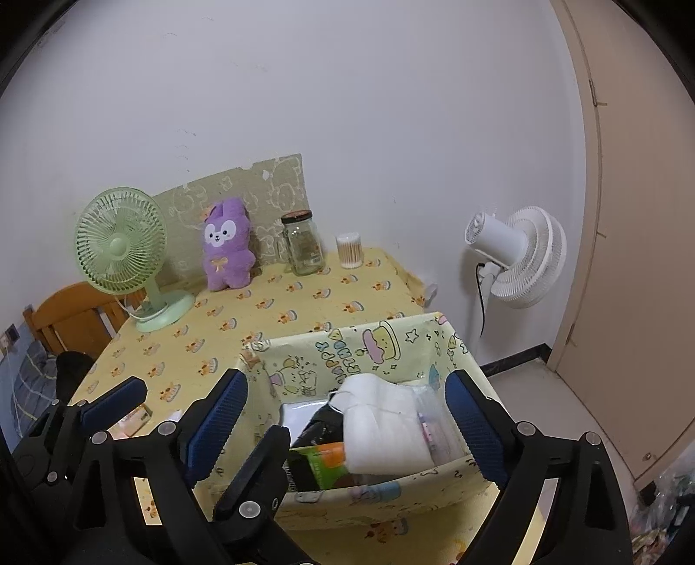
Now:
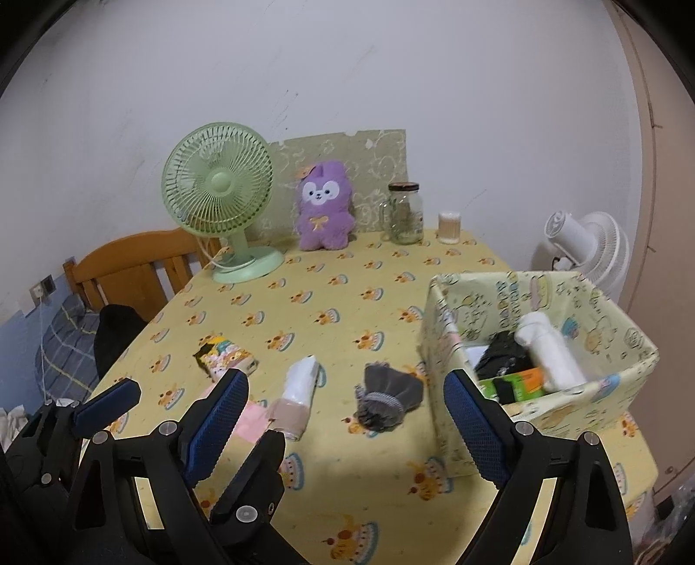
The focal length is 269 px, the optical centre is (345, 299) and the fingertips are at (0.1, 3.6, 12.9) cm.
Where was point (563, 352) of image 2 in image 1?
[378, 425]
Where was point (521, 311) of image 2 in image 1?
[359, 367]
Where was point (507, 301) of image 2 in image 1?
[336, 359]
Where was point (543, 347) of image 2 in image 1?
[347, 421]
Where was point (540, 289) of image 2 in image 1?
[379, 342]
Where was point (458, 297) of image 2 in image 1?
[277, 361]
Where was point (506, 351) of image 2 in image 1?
[326, 417]
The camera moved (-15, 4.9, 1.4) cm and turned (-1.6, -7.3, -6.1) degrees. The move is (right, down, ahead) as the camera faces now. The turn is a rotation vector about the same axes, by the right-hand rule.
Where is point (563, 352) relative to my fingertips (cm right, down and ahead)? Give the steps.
In image 1: (378, 425)
Lens distortion: too large to triangulate
Estimated depth ≈ 16.9 cm
Right of the camera ≈ 18.5 cm
Down from the camera ≈ 4.5 cm
From the fingertips = (right, down, depth) - fingertips = (18.5, 4.5, 16.9) - (0.1, 3.6, 12.9) = (18.4, 0.9, 4.0) cm
Between the fingers? no
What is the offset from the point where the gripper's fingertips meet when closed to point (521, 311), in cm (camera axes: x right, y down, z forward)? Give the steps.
In image 1: (359, 367)
Lens distortion: too large to triangulate
Estimated depth ≈ 24.6 cm
Right of the camera ≈ 19.1 cm
Down from the camera ≈ 1.4 cm
From the fingertips = (right, down, depth) - fingertips = (19.1, 1.4, 24.6) - (0.1, 3.6, 12.9) = (19.0, -2.2, 11.7) cm
Between the fingers? no
